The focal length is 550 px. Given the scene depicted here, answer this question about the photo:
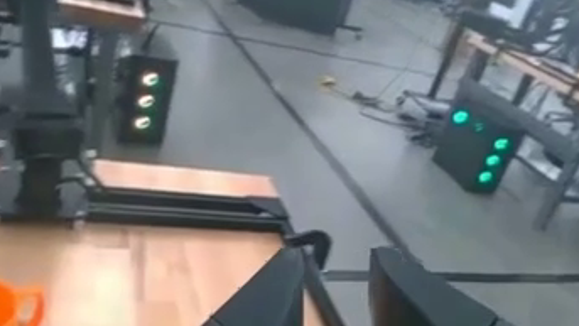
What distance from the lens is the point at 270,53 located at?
16.272 ft

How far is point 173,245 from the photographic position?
78.6 cm

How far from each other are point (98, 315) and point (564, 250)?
9.795ft

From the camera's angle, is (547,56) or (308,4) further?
(308,4)

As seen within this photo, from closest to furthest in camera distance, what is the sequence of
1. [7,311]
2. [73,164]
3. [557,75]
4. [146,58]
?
[7,311], [73,164], [146,58], [557,75]

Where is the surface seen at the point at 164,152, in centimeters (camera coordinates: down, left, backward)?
(-5.0, 63.2, -278.5)

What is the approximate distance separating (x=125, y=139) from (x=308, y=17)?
283.6 centimetres

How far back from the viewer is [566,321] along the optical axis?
242.2 cm

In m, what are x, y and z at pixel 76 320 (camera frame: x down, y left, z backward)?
(0.178, 0.241, -0.615)

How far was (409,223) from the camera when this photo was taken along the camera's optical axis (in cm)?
284.4

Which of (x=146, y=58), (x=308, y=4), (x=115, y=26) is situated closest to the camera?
(x=115, y=26)

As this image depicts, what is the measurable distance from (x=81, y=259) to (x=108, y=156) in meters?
2.002

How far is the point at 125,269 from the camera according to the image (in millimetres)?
714

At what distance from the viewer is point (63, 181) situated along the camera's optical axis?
766 mm

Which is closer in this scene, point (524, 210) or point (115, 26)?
point (115, 26)

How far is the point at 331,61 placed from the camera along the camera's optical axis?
5.099m

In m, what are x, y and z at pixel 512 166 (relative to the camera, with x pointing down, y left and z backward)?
(0.024, -1.482, -3.642)

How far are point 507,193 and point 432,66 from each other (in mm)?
1740

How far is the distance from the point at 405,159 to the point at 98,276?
3.105 m

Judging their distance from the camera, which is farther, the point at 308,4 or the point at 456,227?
the point at 308,4

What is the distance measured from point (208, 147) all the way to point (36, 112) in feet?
7.424

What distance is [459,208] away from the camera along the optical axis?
317.3cm

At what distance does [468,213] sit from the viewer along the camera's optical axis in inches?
123.52
